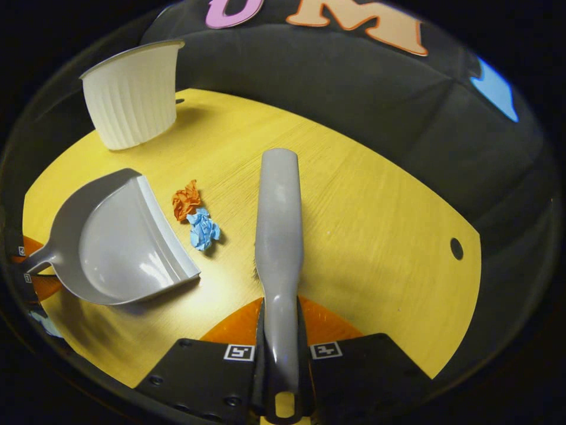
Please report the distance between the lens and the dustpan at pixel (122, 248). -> 15.6 centimetres
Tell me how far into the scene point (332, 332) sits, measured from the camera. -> 7.9 centimetres
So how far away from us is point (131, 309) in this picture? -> 12.2 centimetres
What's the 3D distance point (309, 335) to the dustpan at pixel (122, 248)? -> 21.2 centimetres
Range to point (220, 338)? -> 7.2 centimetres
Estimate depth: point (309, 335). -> 7.8 centimetres
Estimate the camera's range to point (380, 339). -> 6.0 centimetres
